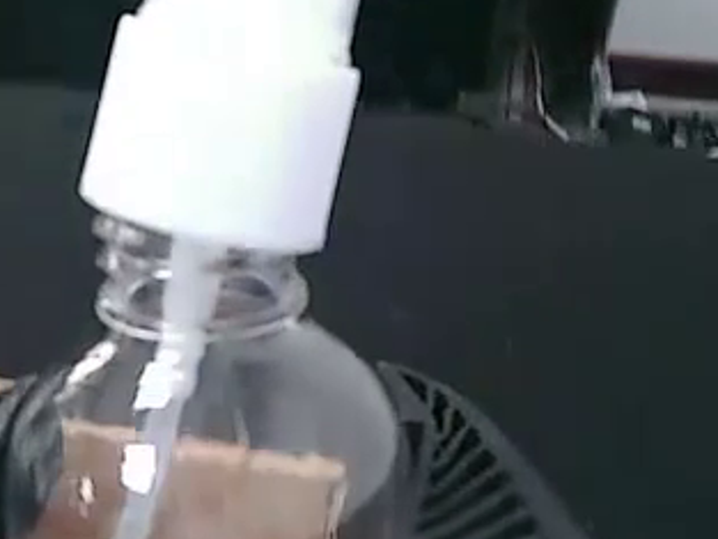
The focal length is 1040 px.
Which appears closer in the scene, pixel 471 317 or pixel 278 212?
pixel 278 212

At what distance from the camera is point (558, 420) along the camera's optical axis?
0.981 feet

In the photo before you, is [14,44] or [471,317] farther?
[14,44]

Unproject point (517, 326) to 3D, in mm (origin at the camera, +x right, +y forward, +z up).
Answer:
(47, 324, -17)

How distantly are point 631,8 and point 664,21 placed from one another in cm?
5.6

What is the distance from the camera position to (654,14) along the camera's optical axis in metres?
1.789

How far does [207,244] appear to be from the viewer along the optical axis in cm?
10.3

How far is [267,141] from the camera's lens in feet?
0.327

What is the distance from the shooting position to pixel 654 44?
1821mm

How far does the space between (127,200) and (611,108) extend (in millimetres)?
1701

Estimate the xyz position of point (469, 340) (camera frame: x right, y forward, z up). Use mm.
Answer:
(33, 319, -21)

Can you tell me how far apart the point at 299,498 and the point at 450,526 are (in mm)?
15

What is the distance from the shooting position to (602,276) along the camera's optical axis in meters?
0.340

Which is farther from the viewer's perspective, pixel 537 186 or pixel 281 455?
pixel 537 186

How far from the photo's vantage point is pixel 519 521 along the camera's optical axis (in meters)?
0.104

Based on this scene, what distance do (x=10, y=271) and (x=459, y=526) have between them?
26.4 centimetres

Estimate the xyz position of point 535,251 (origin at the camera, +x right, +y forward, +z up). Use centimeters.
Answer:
(5.7, 34.8, 0.6)

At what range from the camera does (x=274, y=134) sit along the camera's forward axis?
100 mm

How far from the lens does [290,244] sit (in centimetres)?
10.5

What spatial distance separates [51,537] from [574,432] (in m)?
0.210

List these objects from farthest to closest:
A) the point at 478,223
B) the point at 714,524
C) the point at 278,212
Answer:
the point at 478,223 > the point at 714,524 > the point at 278,212

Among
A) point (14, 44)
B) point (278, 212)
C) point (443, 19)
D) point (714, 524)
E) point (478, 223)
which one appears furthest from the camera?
point (443, 19)

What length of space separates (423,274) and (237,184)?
242 millimetres
